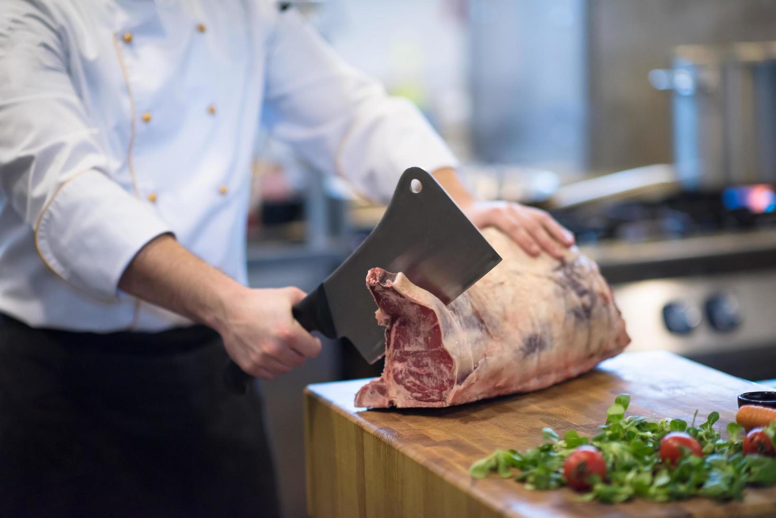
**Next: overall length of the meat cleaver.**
34 cm or so.

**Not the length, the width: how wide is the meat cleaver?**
roughly 12 cm

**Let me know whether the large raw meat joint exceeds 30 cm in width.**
no

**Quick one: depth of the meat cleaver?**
158 cm.

